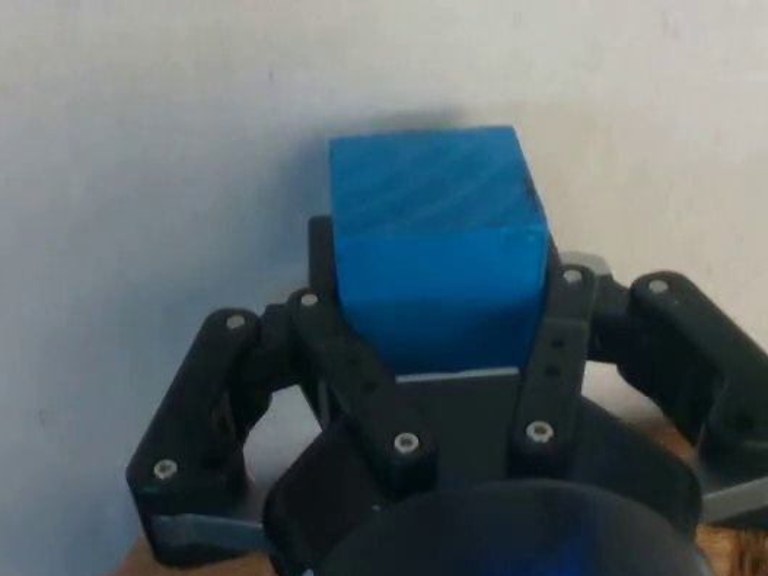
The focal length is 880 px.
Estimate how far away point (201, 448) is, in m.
0.15
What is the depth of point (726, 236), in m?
0.29
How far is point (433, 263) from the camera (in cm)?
18.1
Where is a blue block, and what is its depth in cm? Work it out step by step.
Position in the image: (442, 239)
Edge pixels: (335, 258), (548, 244)
Apparent size = √((548 − 335)² + (258 − 244)²) = 213 px
Real size ≈ 4.2 cm
Distance from the camera = focal length × real size ÷ apparent size = 880 × 4.2 ÷ 213 = 17.4 cm
